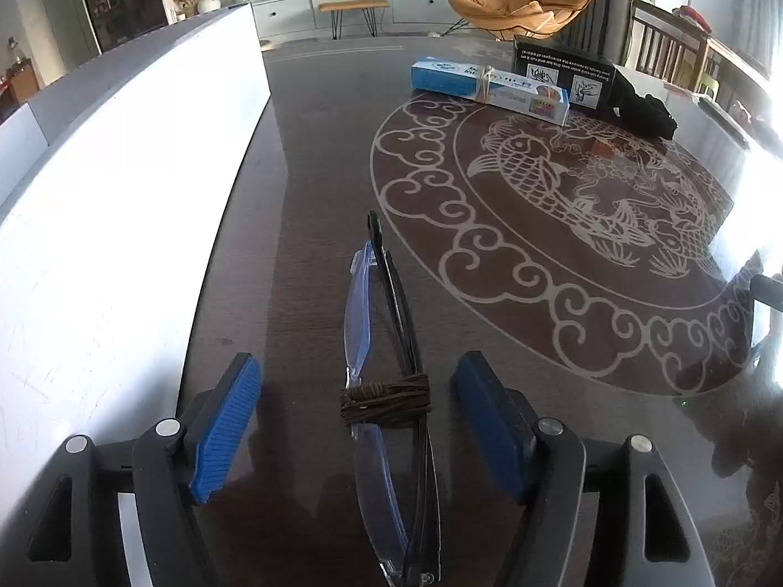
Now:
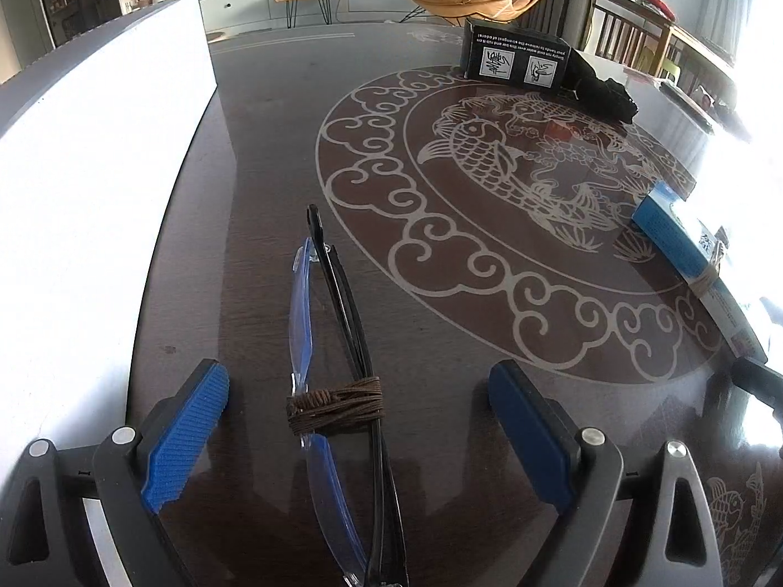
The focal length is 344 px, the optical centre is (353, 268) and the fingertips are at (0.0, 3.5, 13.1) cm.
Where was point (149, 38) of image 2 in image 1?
[211, 46]
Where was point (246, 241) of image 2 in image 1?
[304, 243]
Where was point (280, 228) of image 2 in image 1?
[336, 233]
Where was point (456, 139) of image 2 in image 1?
[503, 154]
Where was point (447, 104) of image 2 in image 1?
[494, 120]
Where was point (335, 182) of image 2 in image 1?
[389, 191]
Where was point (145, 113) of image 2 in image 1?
[207, 117]
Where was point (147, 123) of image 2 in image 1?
[209, 127]
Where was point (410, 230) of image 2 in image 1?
[460, 239]
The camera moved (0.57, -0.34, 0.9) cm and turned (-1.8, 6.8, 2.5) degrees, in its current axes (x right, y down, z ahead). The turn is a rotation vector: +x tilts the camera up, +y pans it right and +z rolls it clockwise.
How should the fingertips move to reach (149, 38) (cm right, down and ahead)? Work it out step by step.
Same point in image 1: (211, 46)
Lens distortion: too large to triangulate
Depth by eye ≈ 13.8 cm
Right of the camera ≈ -11.7 cm
Down from the camera ≈ -13.3 cm
From the fingertips = (right, down, depth) - fingertips = (-11.7, -13.3, 13.8) - (0.0, 3.5, 13.1) = (-11.7, -16.8, 0.7) cm
Between the fingers? no
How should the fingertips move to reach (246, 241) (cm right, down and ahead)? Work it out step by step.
Same point in image 1: (304, 243)
Lens distortion: too large to triangulate
Depth by eye ≈ 16.3 cm
Right of the camera ≈ -5.3 cm
Down from the camera ≈ -1.3 cm
From the fingertips = (right, down, depth) - fingertips = (-5.3, -1.3, 16.3) - (0.0, 3.5, 13.1) = (-5.3, -4.8, 3.2) cm
Between the fingers? no
